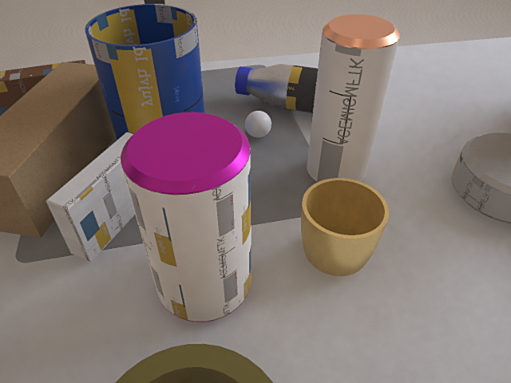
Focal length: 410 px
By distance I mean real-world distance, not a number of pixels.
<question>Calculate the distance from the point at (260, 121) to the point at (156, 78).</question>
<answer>12 cm</answer>
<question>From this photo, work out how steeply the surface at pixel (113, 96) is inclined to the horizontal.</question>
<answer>89 degrees</answer>
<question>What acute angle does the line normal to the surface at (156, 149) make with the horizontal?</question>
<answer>90 degrees</answer>
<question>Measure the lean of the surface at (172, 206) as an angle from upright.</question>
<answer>0 degrees</answer>
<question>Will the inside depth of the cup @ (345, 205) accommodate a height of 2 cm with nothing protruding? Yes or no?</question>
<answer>Yes</answer>
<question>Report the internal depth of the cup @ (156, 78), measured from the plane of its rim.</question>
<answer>11 cm</answer>
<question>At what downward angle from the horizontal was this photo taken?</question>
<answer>43 degrees</answer>
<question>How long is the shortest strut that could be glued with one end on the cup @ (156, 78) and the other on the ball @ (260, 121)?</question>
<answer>4 cm</answer>
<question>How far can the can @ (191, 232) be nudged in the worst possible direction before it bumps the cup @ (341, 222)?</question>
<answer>4 cm</answer>
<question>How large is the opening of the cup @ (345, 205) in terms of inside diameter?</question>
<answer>5 cm</answer>
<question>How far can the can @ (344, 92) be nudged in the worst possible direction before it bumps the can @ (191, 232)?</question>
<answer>10 cm</answer>
